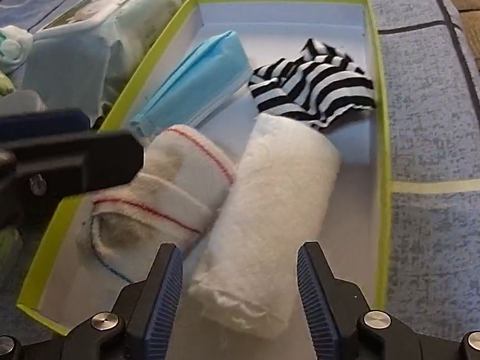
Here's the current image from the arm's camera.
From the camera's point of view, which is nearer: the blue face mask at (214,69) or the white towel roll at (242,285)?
white towel roll
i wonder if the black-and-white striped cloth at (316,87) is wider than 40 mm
Yes.
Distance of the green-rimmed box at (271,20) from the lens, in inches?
11
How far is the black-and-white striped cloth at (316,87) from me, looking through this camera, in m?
0.19
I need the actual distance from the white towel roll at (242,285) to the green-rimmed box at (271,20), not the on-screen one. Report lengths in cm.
24
